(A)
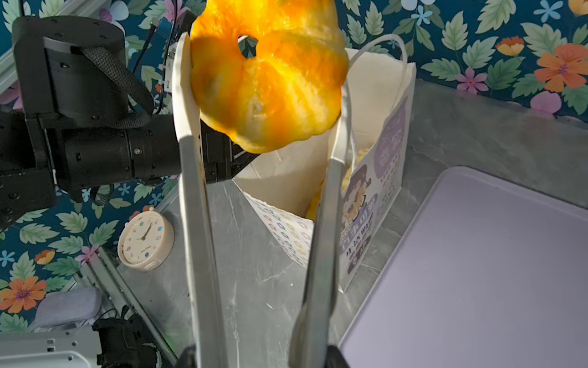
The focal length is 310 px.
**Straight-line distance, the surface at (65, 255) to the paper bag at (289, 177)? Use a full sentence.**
From the surface at (65, 255) to the paper bag at (289, 177) it is 58.5 cm.

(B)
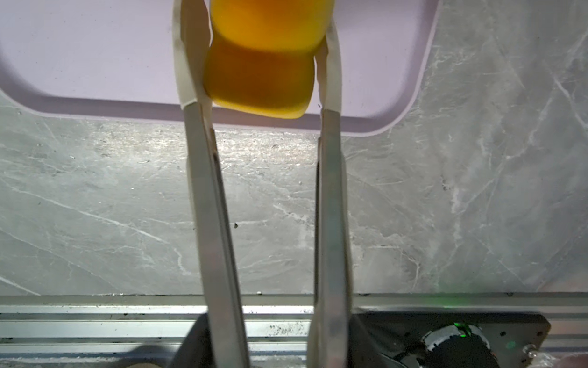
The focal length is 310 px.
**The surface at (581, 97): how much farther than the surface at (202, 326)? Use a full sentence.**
Depth-wise, the surface at (581, 97) exceeds the surface at (202, 326) by 15.0 cm.

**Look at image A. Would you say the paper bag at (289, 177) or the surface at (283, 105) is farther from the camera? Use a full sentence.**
Of the paper bag at (289, 177) and the surface at (283, 105), the more remote from the camera is the paper bag at (289, 177).

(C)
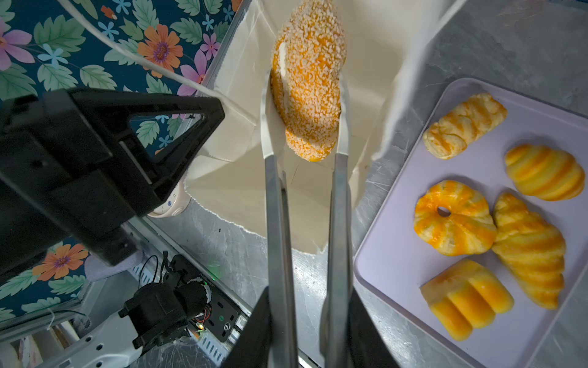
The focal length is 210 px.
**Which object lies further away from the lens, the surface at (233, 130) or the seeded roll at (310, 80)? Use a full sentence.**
Checking the surface at (233, 130) against the seeded roll at (310, 80), the farther from the camera turns out to be the surface at (233, 130).

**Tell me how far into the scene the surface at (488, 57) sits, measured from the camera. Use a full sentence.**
In camera coordinates, the surface at (488, 57) has a depth of 35.7 cm.

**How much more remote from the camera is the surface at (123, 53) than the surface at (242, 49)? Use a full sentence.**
The surface at (123, 53) sits deeper in the scene than the surface at (242, 49), by 23.8 cm.

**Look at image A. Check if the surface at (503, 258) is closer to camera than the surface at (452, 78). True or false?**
True

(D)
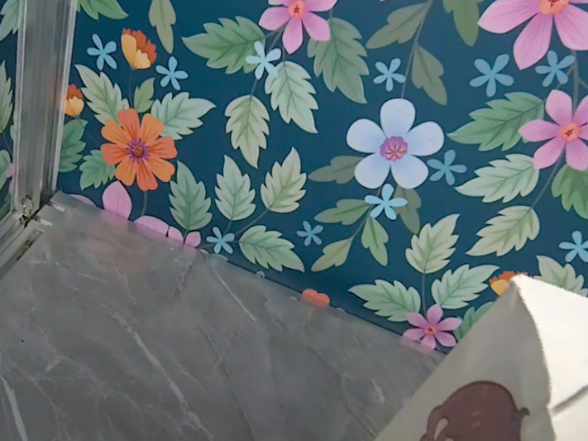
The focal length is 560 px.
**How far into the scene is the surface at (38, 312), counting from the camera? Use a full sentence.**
In this image, the depth of the surface at (38, 312) is roughly 47.3 cm.

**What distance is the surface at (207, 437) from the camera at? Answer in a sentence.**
The distance between the camera and the surface at (207, 437) comes out to 44.4 cm.

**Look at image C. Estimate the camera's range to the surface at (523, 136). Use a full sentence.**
Measured from the camera, the surface at (523, 136) is 33.0 cm away.

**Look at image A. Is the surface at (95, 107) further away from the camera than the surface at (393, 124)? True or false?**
False

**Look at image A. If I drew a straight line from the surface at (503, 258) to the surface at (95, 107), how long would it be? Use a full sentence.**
As the crow flies, the surface at (503, 258) to the surface at (95, 107) is 55.1 cm.

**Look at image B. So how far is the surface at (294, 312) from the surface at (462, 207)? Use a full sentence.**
Taking depth into account, the surface at (294, 312) and the surface at (462, 207) are 17.4 cm apart.

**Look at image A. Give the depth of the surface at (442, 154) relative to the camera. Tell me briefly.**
The surface at (442, 154) sits 60.4 cm from the camera.

